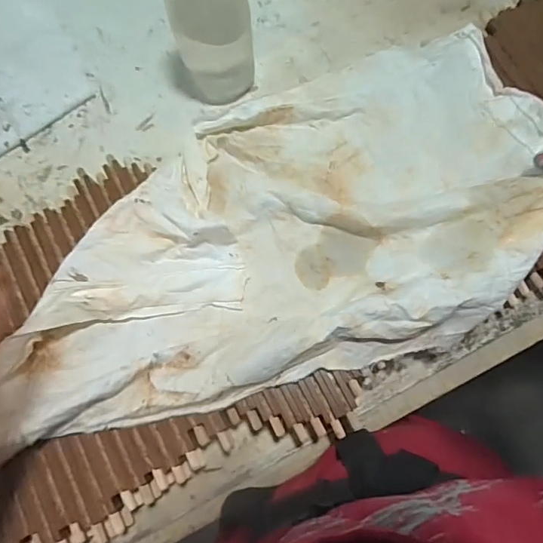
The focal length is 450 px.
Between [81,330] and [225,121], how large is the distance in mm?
234

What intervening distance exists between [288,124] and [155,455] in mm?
329

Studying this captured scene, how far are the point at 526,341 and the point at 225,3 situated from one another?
43.5cm

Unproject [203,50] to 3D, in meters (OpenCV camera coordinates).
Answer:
(-0.066, -0.214, 0.442)

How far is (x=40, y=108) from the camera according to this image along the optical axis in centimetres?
51.9

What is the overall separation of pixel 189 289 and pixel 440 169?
0.863 ft

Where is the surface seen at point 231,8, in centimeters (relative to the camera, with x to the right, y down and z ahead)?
(-3.6, -24.0, 41.5)

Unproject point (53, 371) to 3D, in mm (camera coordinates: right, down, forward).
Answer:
(-187, 86, 396)

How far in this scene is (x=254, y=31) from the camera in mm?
537

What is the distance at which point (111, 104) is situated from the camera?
52.6cm

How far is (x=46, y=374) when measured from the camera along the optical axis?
0.40 metres

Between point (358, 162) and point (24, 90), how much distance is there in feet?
1.28

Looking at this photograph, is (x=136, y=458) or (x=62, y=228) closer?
(x=136, y=458)

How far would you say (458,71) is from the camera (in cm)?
45.1

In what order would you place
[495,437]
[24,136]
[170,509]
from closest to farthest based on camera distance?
[170,509]
[24,136]
[495,437]

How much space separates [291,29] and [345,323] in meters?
0.38

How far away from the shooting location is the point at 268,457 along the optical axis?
42.4cm

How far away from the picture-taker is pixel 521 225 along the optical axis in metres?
0.36

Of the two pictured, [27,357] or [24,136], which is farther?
[24,136]

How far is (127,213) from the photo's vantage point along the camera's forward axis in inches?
16.25

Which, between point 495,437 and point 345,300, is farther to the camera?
point 495,437

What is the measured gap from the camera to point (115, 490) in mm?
379

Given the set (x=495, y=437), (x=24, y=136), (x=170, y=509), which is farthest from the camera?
(x=495, y=437)
